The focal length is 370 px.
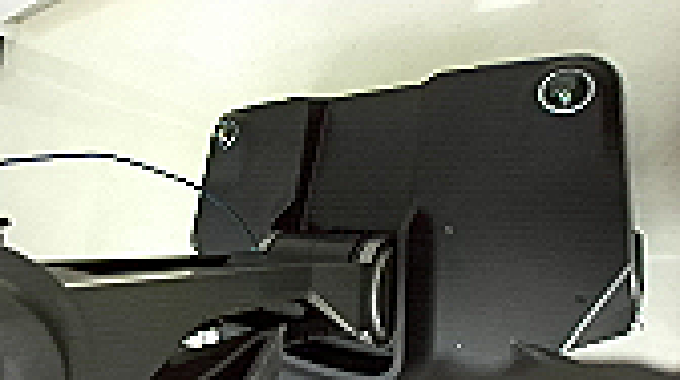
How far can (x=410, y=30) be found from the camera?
83.4cm

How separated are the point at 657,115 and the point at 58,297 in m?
0.793

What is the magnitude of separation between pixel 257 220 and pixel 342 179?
0.157m

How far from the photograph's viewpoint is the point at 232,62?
1.095 metres

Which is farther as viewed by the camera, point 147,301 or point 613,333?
point 613,333

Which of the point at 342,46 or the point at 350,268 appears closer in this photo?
the point at 350,268

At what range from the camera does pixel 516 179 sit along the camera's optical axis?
0.430 metres

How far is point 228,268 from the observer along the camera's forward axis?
270 millimetres

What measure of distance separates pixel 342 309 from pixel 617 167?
32.6cm

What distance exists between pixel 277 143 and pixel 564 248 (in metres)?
0.445

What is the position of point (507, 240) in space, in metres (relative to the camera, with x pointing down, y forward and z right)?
(0.059, 0.423, 0.195)

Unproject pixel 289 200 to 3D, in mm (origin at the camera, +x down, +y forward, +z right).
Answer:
(16, 582, -79)

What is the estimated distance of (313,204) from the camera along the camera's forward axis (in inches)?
23.56

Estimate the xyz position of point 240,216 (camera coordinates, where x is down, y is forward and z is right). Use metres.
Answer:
(0.045, 0.628, -0.169)

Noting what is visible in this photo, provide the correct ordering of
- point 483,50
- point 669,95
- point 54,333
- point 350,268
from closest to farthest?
point 54,333 → point 350,268 → point 669,95 → point 483,50

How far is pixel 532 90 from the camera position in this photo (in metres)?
0.437

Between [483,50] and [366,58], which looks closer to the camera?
[483,50]

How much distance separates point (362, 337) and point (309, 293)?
102mm

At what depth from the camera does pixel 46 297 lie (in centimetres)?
14.8

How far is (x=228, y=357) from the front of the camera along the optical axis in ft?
0.465

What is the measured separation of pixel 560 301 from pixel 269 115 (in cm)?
51.4

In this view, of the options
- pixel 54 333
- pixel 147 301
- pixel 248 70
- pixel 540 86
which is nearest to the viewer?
pixel 54 333

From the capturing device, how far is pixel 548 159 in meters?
0.419
